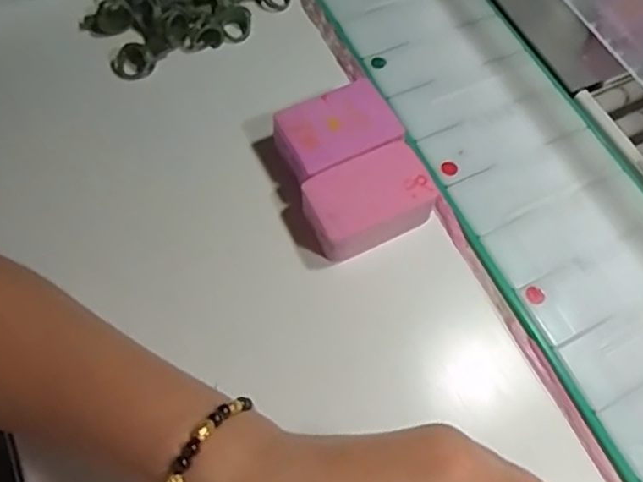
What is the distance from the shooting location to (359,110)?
1.258 feet

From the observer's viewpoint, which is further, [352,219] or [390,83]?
[390,83]

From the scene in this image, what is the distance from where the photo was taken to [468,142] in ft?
1.327

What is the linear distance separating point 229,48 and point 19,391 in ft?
0.881

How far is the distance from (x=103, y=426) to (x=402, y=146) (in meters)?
0.218

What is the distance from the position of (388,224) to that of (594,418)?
0.150 metres

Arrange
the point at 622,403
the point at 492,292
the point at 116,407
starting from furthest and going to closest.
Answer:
1. the point at 492,292
2. the point at 622,403
3. the point at 116,407

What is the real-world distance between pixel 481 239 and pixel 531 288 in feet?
0.132

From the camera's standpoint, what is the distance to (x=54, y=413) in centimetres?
27.5

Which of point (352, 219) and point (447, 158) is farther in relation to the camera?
point (447, 158)

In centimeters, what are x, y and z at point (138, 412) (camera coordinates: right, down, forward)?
(-6.9, 6.5, 25.6)

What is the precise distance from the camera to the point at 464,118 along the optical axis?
16.22 inches

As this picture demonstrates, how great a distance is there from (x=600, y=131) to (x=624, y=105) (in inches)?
1.55

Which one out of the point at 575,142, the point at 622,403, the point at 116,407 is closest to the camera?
the point at 116,407

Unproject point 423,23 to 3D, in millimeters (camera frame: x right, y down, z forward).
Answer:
(73, -156, 446)

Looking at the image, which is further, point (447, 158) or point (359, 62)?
point (359, 62)

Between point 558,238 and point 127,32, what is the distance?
0.320 m

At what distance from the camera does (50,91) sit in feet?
1.507

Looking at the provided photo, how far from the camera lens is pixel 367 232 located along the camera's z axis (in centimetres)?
36.4

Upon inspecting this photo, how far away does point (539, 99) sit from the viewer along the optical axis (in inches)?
16.50

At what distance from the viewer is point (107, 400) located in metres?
0.260

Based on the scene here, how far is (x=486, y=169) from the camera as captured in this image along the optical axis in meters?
0.396

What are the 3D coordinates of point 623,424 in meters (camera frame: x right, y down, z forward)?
(0.157, 0.095, 0.328)
